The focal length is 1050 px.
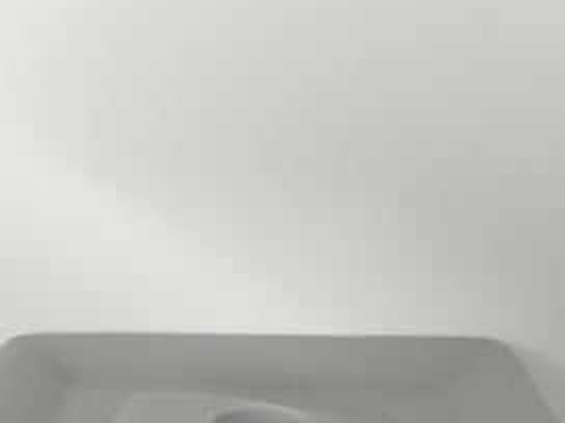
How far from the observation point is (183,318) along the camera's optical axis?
107 mm

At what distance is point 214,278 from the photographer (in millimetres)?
107

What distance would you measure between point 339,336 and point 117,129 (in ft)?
0.100

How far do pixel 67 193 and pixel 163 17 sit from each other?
20 millimetres

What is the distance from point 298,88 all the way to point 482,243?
0.95 inches

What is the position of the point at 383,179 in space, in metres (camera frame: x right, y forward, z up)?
(0.010, 0.105, 0.003)

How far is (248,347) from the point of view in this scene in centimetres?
10.7

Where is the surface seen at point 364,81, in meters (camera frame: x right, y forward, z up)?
(0.008, 0.103, 0.012)

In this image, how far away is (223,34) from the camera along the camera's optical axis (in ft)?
0.336

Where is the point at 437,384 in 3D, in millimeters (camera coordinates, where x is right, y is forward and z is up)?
(16, 105, -18)

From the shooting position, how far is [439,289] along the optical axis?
107mm

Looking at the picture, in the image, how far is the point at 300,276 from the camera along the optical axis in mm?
107

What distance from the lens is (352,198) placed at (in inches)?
4.14

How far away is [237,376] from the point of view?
4.18 inches

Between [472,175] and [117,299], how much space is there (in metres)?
0.038

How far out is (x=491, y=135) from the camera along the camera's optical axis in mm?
104
